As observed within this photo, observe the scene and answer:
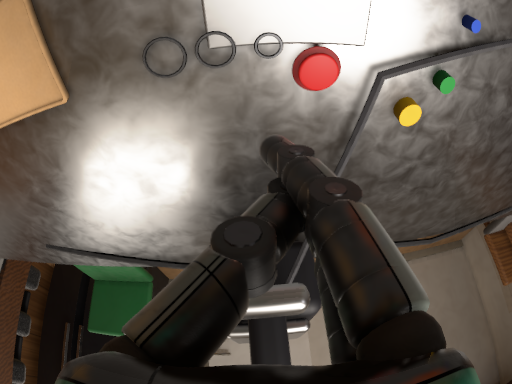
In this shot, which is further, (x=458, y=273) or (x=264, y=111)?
(x=458, y=273)

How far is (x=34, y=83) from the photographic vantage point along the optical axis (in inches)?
10.80

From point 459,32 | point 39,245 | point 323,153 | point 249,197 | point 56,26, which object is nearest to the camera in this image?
point 56,26

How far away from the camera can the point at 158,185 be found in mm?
512

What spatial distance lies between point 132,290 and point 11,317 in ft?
3.78

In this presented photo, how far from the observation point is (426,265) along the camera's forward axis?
325.2 centimetres

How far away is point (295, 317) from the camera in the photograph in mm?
583

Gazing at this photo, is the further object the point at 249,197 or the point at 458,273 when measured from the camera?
the point at 458,273

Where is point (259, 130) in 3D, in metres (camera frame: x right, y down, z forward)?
(0.006, -0.104, 0.422)

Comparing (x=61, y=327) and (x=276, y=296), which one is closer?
(x=276, y=296)

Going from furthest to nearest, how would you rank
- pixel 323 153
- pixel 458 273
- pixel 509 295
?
pixel 458 273, pixel 509 295, pixel 323 153

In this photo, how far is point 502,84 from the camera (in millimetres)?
324

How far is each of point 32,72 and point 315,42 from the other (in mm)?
435

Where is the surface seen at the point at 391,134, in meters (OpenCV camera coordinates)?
(0.266, -0.113, 0.442)

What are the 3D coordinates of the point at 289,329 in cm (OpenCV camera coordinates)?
(8.2, 33.6, 55.5)

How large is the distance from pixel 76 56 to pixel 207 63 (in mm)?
203

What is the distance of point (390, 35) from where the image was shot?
286mm

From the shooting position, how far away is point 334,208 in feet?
0.22

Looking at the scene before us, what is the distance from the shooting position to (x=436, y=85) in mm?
335

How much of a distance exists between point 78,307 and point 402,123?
11.868ft

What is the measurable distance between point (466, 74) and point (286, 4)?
14.24 inches

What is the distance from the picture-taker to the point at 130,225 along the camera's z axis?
0.63 metres

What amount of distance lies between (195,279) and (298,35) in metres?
0.33
